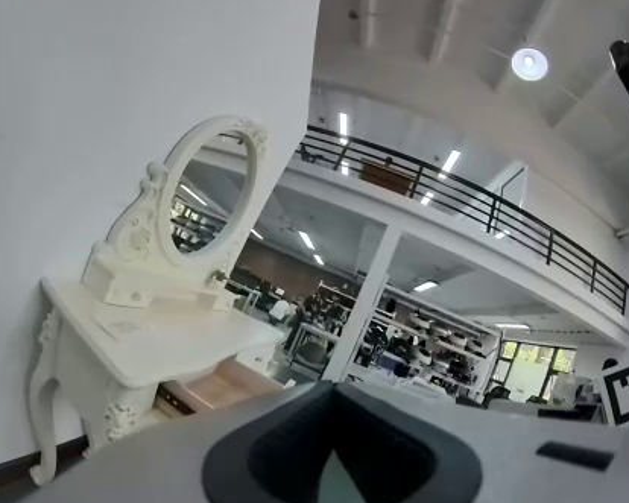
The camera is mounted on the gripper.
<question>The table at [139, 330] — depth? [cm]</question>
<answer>46.9</answer>
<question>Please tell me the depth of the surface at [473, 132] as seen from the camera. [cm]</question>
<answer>352.3</answer>
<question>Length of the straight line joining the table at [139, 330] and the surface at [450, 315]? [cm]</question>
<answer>349.1</answer>
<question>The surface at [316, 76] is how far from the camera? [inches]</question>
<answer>161.1</answer>
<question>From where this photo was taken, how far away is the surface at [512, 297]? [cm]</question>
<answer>314.2</answer>
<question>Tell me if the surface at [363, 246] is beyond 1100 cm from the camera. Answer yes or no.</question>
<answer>no</answer>
